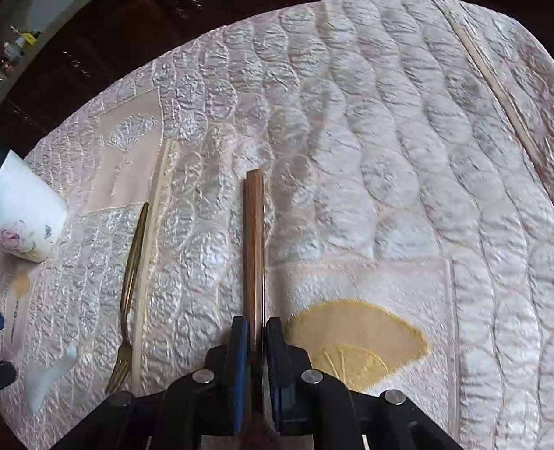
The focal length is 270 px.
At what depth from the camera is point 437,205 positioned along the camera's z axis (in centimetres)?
12.4

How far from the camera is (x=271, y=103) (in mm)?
197

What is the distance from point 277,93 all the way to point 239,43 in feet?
0.229

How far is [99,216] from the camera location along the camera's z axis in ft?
0.707

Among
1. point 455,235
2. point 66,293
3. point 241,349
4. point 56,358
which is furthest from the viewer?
point 66,293

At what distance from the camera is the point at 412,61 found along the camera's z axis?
0.525 feet

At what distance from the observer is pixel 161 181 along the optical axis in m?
0.203

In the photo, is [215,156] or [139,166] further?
[139,166]

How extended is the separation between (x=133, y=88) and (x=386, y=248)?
287mm

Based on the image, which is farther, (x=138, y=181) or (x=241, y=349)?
(x=138, y=181)

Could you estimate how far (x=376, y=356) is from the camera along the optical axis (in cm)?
10.1

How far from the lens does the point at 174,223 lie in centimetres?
17.6

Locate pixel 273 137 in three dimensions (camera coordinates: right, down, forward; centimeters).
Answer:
(-0.2, -6.2, 18.5)

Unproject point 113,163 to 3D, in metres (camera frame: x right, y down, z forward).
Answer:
(-0.171, -0.070, 0.243)

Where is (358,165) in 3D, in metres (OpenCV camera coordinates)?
(0.048, -0.036, 0.152)

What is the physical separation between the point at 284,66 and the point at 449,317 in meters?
0.208

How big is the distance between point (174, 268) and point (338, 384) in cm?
12.3

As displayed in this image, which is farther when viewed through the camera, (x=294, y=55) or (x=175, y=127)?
(x=175, y=127)

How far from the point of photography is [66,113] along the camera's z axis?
2.486 feet

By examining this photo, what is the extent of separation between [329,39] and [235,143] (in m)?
0.120

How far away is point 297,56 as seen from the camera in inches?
7.49

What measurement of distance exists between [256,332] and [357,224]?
7.3 cm

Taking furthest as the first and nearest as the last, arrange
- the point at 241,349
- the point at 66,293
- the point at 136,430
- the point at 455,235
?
the point at 66,293 → the point at 455,235 → the point at 241,349 → the point at 136,430
